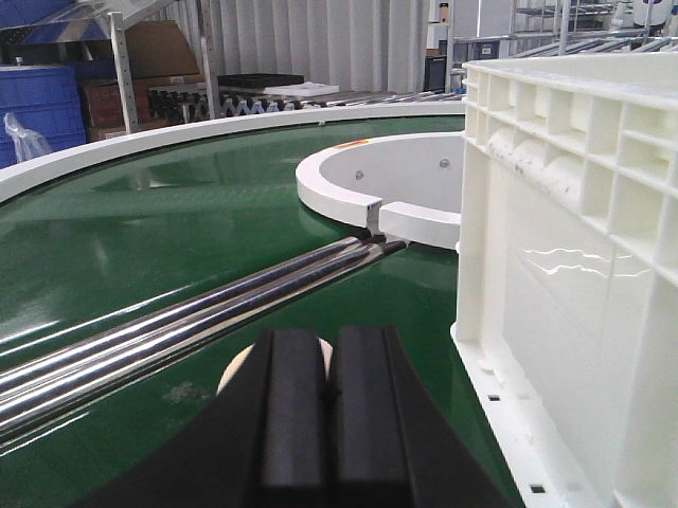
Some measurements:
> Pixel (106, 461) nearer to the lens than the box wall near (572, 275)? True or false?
False
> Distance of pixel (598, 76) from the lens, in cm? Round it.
38 cm
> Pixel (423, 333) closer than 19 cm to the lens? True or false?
False
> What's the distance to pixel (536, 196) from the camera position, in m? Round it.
0.28 m
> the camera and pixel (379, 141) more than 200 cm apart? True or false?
False
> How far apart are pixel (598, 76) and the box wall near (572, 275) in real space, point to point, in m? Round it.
0.21 m
